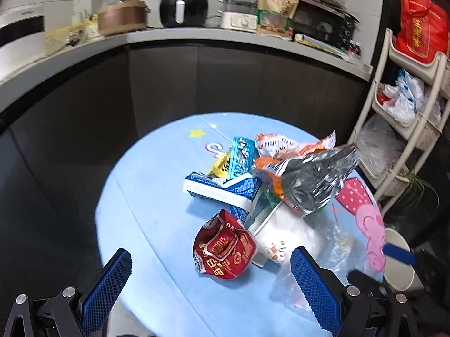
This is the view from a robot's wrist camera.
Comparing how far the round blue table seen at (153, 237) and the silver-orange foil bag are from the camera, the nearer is the silver-orange foil bag.
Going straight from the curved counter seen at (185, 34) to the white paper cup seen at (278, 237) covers 85 centimeters.
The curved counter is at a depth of 62 centimeters.
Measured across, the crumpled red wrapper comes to 8 centimeters.
